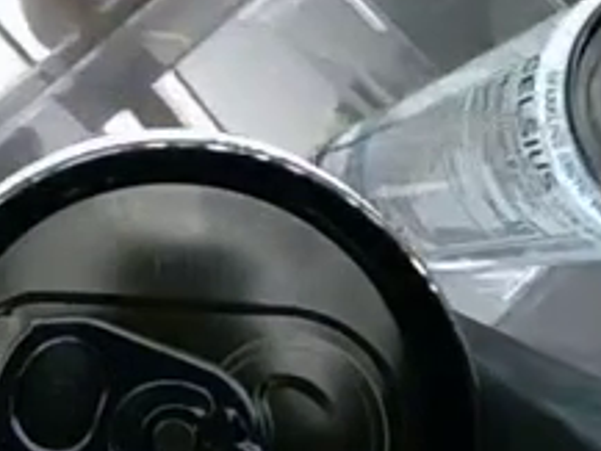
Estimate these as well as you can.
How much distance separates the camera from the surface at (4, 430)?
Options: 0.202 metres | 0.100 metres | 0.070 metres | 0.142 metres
0.070 metres
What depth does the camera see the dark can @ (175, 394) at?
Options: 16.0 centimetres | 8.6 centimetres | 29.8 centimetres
8.6 centimetres
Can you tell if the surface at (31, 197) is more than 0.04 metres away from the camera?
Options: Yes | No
Yes
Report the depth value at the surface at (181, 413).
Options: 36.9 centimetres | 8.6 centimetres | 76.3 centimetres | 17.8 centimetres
8.6 centimetres
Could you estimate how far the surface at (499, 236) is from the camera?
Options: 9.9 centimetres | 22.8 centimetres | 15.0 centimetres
22.8 centimetres
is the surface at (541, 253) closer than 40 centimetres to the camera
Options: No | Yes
Yes
